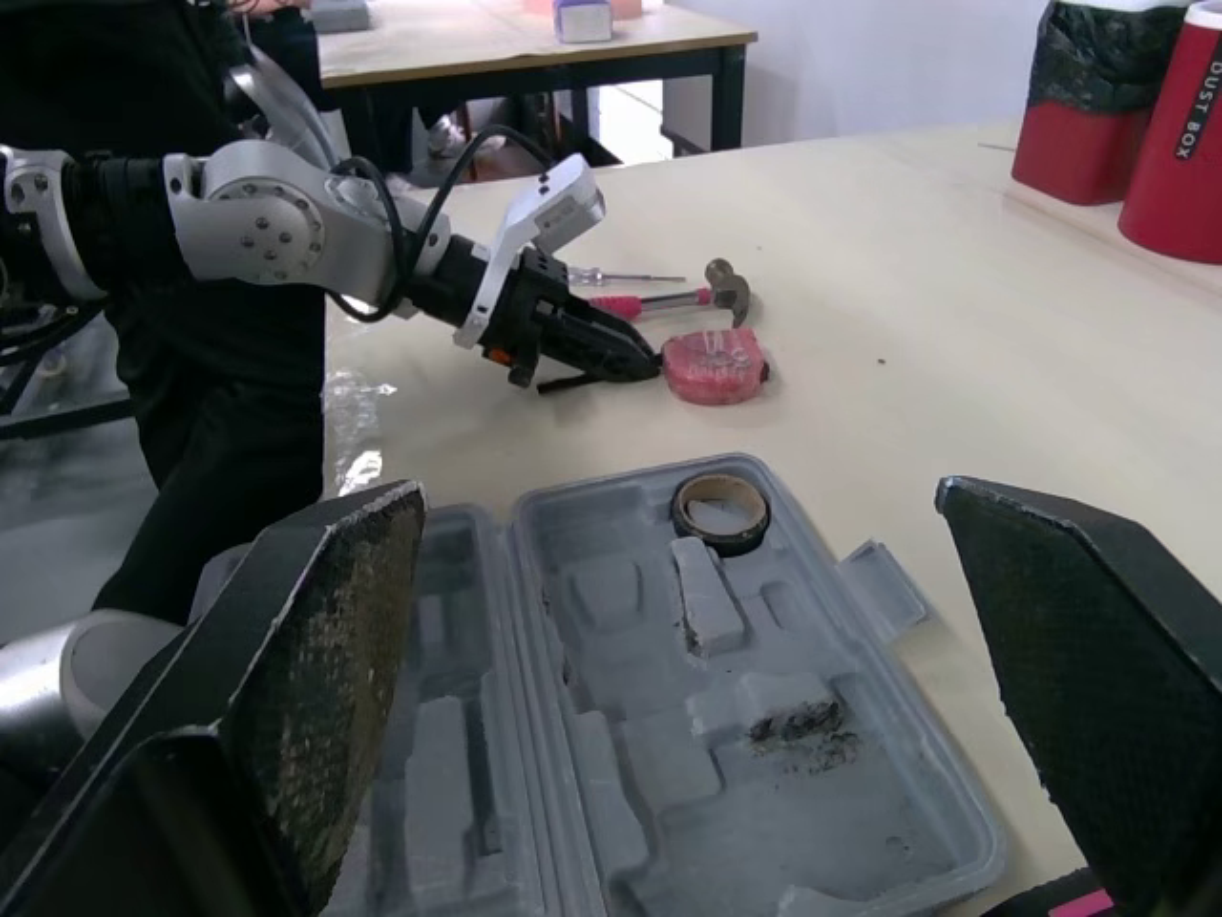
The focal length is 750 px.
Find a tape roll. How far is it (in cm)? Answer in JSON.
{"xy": [722, 511], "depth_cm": 33.4}
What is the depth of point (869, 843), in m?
0.223
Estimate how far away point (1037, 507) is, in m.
0.082
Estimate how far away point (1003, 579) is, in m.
0.087
